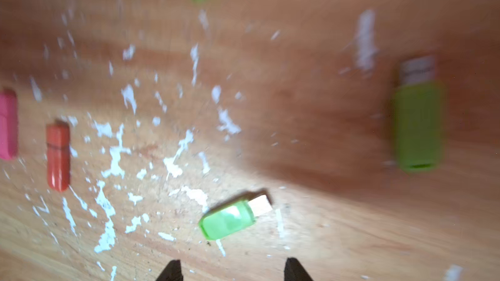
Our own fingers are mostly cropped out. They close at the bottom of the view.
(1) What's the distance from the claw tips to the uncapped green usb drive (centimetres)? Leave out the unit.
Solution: 5.9
